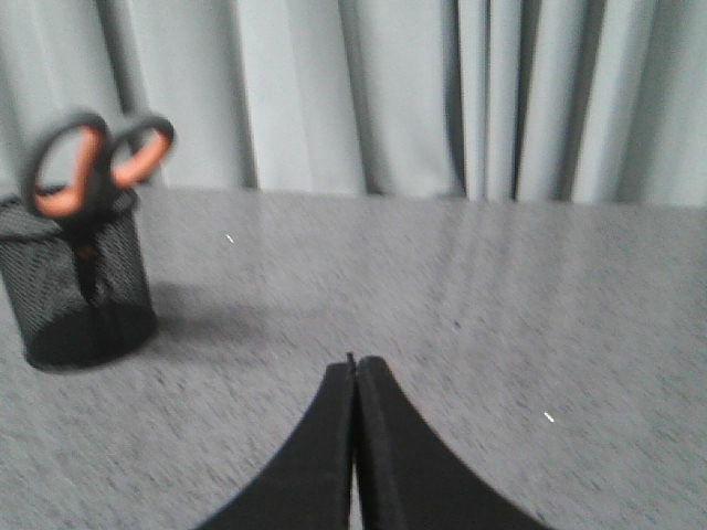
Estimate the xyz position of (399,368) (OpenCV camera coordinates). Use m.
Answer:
(0.026, 0.071, 0.334)

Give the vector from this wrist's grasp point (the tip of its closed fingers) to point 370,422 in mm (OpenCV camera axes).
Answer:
(1, -5, -30)

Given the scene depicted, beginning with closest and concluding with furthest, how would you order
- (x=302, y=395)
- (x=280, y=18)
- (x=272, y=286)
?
(x=302, y=395), (x=272, y=286), (x=280, y=18)

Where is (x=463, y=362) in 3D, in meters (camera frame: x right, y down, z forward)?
(0.066, 0.068, 0.336)

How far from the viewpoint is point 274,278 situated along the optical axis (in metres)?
0.44

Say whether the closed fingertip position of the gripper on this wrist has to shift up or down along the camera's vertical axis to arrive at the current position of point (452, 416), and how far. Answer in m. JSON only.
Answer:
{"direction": "down", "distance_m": 0.057}

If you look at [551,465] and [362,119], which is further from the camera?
[362,119]

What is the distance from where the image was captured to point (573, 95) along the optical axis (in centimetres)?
56.6

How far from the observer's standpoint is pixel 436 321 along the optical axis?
37.8cm

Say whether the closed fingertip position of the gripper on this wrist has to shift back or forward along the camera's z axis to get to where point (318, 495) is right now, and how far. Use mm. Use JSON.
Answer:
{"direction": "back", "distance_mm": 50}

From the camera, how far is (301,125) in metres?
0.60

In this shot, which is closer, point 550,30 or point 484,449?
point 484,449

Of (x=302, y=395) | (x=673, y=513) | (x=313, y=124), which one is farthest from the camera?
(x=313, y=124)

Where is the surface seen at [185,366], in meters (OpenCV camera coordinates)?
(-0.108, 0.071, 0.341)

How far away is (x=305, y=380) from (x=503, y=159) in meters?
0.37

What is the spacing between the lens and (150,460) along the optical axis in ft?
0.90

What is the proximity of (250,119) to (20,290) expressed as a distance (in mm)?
367

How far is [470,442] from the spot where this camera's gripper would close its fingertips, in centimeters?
18.3

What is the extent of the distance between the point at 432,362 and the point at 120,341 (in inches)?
7.74

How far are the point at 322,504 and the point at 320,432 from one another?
0.061ft

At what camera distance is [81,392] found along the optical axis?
32.0cm

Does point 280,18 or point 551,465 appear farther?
point 280,18

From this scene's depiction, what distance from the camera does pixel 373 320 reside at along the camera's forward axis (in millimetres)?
382

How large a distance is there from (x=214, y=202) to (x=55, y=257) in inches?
12.06

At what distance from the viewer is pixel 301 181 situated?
0.64m

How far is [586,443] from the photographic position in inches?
10.89

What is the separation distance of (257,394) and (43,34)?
0.51 m
